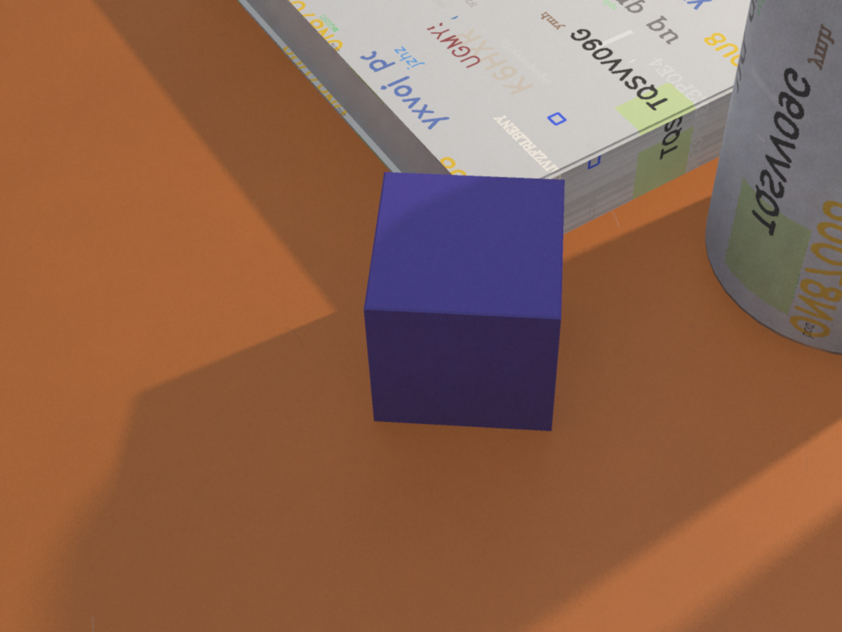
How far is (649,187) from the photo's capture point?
1.237 ft

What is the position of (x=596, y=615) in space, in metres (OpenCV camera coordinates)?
(0.039, 0.066, 0.295)

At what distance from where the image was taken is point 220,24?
432mm

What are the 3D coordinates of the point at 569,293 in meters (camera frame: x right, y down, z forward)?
(0.039, -0.006, 0.355)

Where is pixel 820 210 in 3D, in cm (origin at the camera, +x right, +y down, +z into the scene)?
(9.1, -2.4, 30.3)

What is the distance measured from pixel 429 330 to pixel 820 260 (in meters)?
0.094

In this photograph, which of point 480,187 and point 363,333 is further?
point 363,333

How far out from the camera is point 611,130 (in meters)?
0.358

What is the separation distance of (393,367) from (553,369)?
0.122 feet

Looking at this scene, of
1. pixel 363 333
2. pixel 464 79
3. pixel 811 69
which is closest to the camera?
pixel 811 69

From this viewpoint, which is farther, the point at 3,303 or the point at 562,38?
the point at 562,38

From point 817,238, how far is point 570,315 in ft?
0.226

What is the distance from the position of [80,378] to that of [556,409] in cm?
12.1

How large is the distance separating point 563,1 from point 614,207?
0.067 m

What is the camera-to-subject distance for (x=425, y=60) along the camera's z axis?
378 millimetres

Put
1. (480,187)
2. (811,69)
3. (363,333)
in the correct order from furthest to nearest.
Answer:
(363,333) → (480,187) → (811,69)

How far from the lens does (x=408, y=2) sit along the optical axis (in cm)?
39.5

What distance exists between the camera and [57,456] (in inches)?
12.82

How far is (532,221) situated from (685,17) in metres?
0.112

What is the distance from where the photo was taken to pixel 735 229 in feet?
1.089

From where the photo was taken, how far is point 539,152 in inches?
13.89

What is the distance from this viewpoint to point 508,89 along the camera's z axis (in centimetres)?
36.9

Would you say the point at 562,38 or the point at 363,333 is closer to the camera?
the point at 363,333
